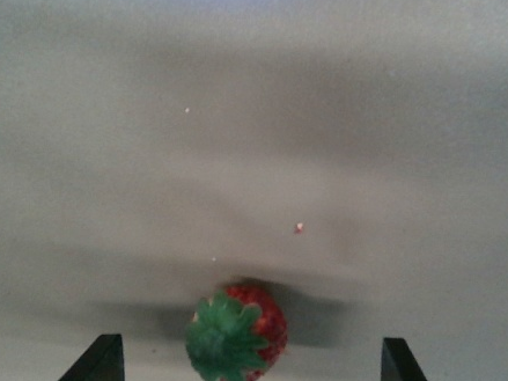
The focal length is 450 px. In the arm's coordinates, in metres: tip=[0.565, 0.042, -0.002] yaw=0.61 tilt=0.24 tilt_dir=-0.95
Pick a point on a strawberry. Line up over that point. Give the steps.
Strawberry: pixel (235, 332)
Where the gripper would land: (257, 341)
Offset right in the picture ≈ -0.005 m
Offset up in the picture ≈ 0.023 m
Picture right, in the arm's axes = (cos(yaw), sin(yaw)) = (cos(0.61), sin(0.61)) = (0.820, 0.573)
Picture up, in the arm's axes = (-sin(yaw), cos(yaw)) = (-0.573, 0.820)
Move = offset right * picture right + offset up * picture up = -0.005 * (0.820, 0.573) + 0.023 * (-0.573, 0.820) = (-0.017, 0.016) m
Goal = tip + move = (0.565, 0.042) + (-0.017, 0.016) = (0.548, 0.058) m
Distance to move = sqrt((-0.017)^2 + 0.016^2) = 0.023 m
Lined up before the move (within 0.02 m)? 0.023 >= 0.02, so no
